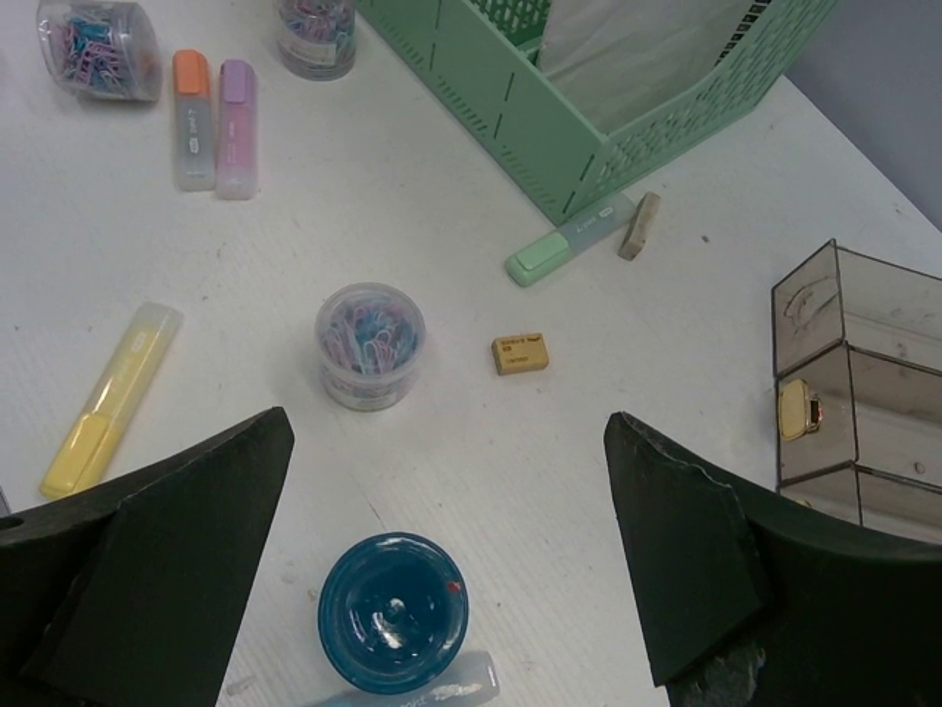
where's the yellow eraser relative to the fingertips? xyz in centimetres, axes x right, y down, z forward (3.6, -2.1, 21.8)
